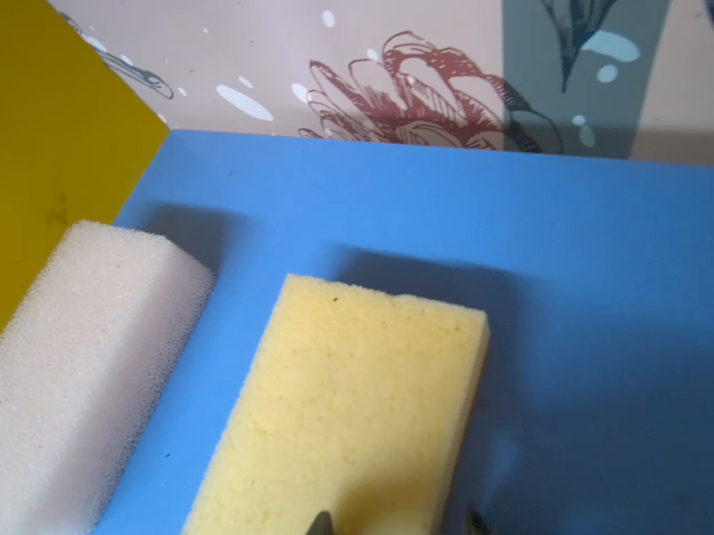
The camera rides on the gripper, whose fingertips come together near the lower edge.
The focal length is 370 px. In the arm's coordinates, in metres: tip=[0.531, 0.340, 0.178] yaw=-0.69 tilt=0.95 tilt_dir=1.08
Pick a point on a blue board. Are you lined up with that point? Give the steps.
Blue board: pixel (614, 250)
Where the gripper would land if lowered vertically: (393, 529)
Error right in the image ≈ 0.072 m
Error up in the image ≈ 0.074 m
Image right, in the arm's axes = (cos(yaw), sin(yaw)) = (cos(-0.69), sin(-0.69)) = (0.771, -0.637)
Image up, in the arm's axes = (-sin(yaw), cos(yaw)) = (0.637, 0.771)
Move = error right * image right + error up * image up = 0.072 * (0.771, -0.637) + 0.074 * (0.637, 0.771) = (0.103, 0.011) m
Target = tip + move = (0.531, 0.340) + (0.103, 0.011) = (0.634, 0.351) m
Distance to move = sqrt(0.103^2 + 0.011^2) = 0.104 m
Lined up (within 0.02 m)? 0.104 >= 0.02, so no
